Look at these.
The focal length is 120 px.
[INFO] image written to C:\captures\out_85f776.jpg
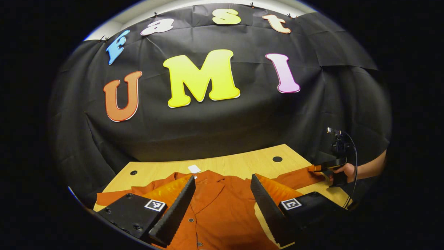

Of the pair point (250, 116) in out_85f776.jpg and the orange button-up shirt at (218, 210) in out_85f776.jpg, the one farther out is point (250, 116) in out_85f776.jpg.
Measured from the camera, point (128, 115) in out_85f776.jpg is 48.0 cm away.
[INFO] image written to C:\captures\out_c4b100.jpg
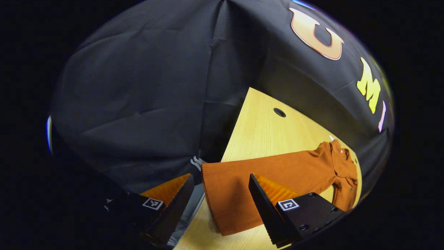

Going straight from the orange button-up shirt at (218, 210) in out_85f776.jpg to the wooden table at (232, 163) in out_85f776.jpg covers 30.9 cm.
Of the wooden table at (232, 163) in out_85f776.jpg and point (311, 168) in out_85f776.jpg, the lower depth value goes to point (311, 168) in out_85f776.jpg.
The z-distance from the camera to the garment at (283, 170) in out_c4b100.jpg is 18.5 cm.
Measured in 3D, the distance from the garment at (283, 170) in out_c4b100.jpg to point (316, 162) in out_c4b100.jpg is 13.1 cm.
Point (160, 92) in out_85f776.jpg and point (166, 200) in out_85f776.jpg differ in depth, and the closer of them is point (166, 200) in out_85f776.jpg.
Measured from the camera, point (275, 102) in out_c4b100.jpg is 45.3 cm away.
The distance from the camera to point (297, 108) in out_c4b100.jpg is 46.2 cm.
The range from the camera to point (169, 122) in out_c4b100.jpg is 43.4 cm.
